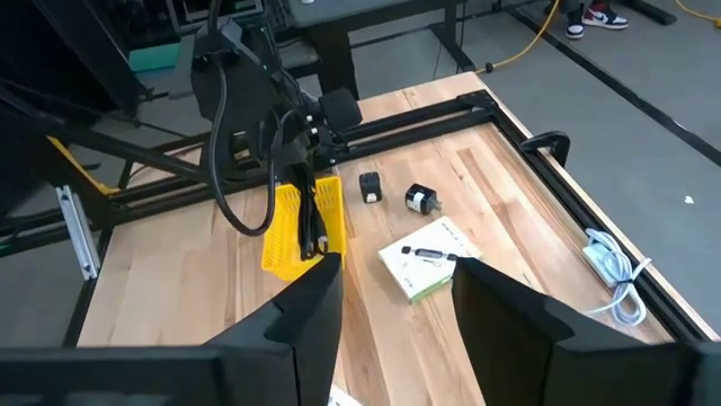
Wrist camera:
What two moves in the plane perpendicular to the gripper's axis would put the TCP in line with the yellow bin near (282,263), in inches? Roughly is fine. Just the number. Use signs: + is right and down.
[-5, 8]
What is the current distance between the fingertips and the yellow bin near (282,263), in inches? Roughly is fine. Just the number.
16
